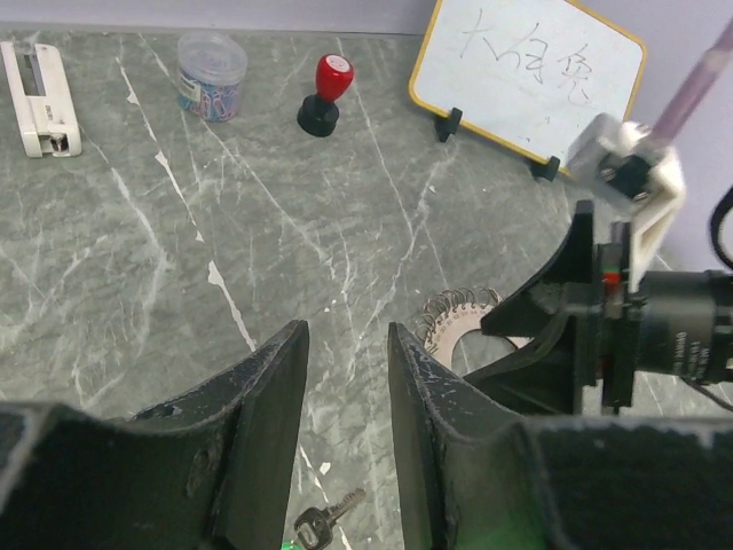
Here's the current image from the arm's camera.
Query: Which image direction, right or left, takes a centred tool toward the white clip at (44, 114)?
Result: left
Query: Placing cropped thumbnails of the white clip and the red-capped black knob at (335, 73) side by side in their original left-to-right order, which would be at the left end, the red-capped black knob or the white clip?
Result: the white clip
